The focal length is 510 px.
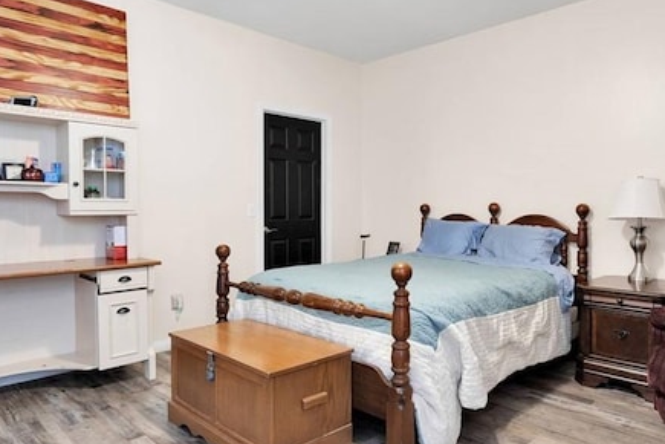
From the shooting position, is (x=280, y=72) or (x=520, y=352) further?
(x=280, y=72)

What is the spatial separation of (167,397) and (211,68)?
8.59 ft

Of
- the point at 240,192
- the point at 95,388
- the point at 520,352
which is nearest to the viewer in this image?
the point at 520,352

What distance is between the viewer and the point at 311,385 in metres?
2.21

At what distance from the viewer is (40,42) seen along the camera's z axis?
350 cm

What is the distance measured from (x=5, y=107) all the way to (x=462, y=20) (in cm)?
331

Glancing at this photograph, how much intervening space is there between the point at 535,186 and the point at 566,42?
1.13 m

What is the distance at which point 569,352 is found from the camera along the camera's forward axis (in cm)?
361

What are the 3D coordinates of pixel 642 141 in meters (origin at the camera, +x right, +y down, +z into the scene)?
(2.18, -0.56, 3.39)

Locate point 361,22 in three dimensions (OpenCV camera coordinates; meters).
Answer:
(0.25, -1.68, 4.28)

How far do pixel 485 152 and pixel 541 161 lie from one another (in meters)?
0.54

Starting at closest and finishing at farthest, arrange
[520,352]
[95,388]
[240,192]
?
[520,352], [95,388], [240,192]

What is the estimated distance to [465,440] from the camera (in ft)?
8.00

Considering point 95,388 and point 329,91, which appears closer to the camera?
point 95,388

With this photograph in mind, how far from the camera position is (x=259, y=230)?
185 inches

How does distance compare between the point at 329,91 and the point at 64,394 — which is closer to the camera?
the point at 64,394

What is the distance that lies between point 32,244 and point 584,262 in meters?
3.79

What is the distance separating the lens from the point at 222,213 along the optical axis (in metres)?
4.45

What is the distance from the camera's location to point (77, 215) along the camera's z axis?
11.0 ft

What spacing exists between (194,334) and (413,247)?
2800 millimetres

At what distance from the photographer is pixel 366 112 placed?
548cm

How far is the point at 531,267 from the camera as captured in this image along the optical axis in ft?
11.1

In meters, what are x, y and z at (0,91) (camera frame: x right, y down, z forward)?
(-2.04, -0.81, 3.34)
